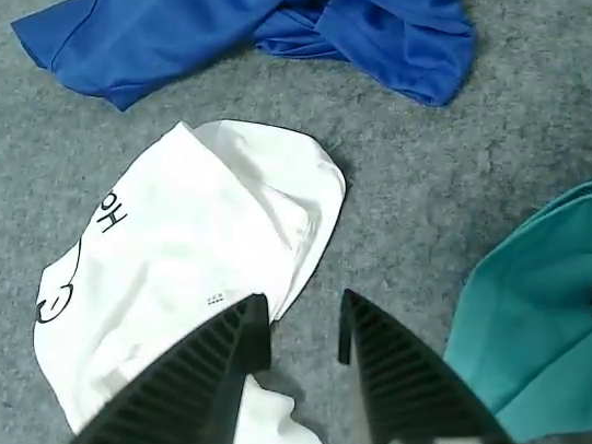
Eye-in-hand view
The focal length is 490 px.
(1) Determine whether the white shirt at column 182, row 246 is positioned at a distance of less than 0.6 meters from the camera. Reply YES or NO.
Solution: YES
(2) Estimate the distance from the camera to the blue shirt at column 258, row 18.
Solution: 0.323 meters
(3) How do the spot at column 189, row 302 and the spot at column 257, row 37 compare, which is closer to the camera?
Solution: the spot at column 189, row 302
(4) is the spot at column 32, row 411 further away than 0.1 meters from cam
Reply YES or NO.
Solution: YES
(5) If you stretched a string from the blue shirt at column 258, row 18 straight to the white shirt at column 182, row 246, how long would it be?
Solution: 0.156 meters
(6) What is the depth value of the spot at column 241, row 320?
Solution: 0.118 meters
